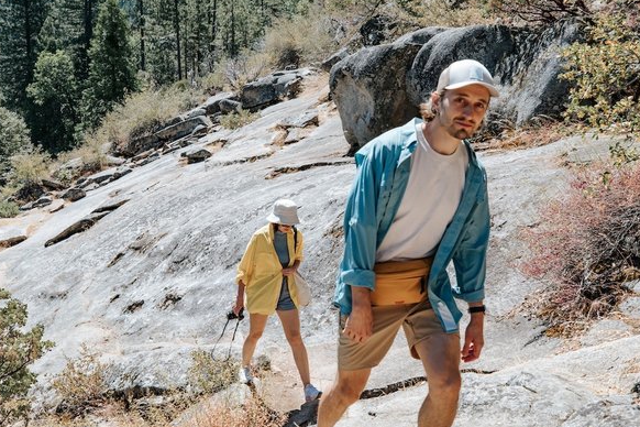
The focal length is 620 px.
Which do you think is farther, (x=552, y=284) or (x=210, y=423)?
(x=552, y=284)

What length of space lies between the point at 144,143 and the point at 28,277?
12633mm

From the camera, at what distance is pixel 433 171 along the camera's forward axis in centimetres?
254

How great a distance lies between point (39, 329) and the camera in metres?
5.21

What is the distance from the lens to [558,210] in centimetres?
543

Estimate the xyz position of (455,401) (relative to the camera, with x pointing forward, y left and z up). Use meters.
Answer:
(2.60, -0.57, -0.78)

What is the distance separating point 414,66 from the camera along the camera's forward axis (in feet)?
30.7

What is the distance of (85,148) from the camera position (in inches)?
944

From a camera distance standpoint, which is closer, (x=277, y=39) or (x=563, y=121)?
(x=563, y=121)

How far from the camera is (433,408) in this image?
2.61 metres

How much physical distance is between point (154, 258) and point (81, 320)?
1.30 meters

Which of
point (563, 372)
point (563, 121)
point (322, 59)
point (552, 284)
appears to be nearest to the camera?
point (563, 372)

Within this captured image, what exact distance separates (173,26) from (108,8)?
10548 millimetres

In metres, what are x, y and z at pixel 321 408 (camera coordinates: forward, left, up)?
(2.93, -0.01, -0.92)

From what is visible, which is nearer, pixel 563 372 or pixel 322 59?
pixel 563 372

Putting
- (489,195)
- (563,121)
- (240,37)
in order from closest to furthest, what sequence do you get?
(489,195)
(563,121)
(240,37)

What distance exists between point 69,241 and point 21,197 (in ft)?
39.7

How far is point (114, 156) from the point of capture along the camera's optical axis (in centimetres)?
2224

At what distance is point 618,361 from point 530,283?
1.49 meters

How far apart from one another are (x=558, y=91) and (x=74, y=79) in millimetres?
36321

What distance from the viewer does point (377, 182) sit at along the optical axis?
2.51 meters

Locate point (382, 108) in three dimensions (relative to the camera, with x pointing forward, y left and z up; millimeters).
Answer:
(9694, -976, 1650)

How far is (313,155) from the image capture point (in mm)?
11032
